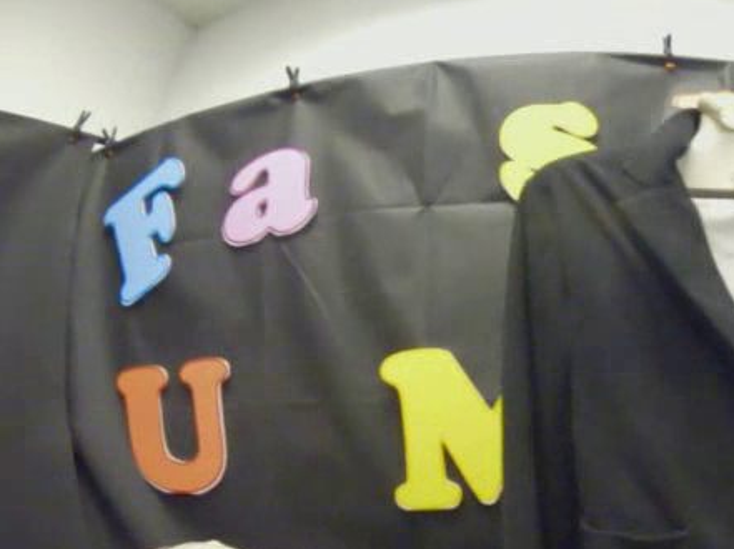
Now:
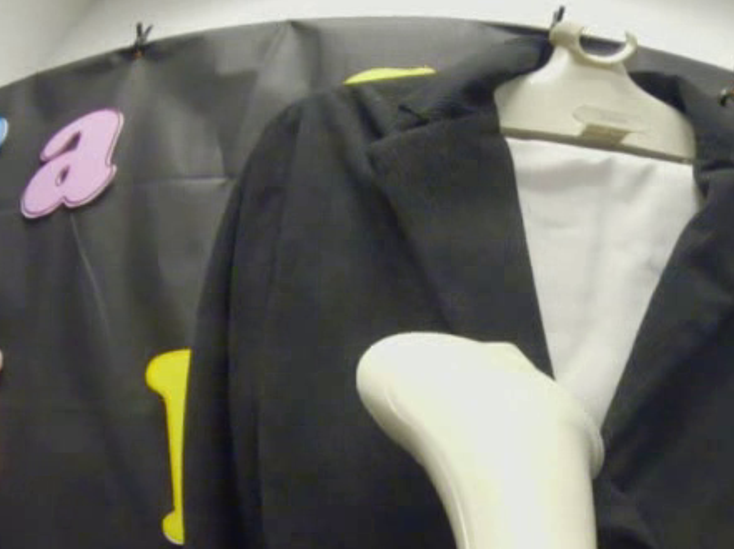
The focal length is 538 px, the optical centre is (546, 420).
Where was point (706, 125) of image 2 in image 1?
out of view
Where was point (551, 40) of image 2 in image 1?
[700, 113]
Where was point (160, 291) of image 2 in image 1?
[383, 302]
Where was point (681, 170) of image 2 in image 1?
out of view
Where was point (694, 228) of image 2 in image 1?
out of view
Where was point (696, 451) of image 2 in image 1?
out of view
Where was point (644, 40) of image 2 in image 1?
out of view
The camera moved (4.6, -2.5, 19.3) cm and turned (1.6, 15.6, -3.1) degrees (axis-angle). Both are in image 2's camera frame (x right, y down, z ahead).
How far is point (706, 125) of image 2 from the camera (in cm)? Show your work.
Match in image 1: out of view, so can't triangulate
Depth by eye ≈ 29.0 cm
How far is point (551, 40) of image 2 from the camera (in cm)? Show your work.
Match in image 1: (700, 113)
Lens distortion: too large to triangulate
Depth by eye ≈ 29.4 cm
